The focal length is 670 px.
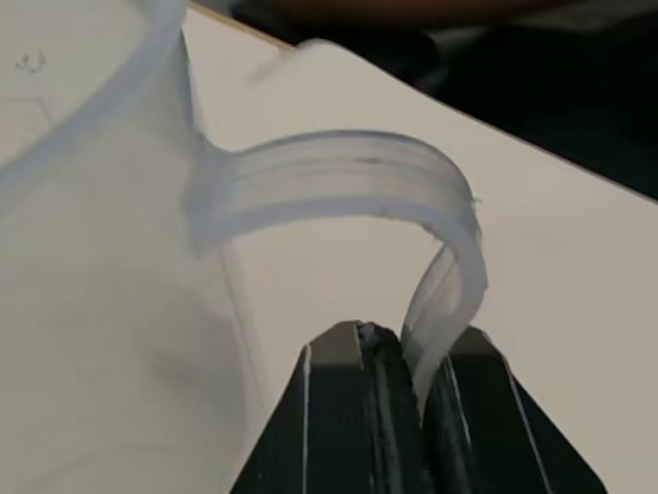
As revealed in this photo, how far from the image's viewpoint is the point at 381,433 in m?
0.064

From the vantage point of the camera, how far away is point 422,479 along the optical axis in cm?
6.1

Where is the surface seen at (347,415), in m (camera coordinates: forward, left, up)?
(0.064, -0.002, -0.017)

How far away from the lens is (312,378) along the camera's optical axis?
69 mm

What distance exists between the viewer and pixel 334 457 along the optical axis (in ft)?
0.198

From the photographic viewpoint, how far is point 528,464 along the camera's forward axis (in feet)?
0.200

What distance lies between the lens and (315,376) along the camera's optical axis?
7.0 centimetres

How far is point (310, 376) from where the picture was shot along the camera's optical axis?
0.070 meters

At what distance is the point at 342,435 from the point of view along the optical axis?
6.2 cm

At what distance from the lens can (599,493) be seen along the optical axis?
0.061m
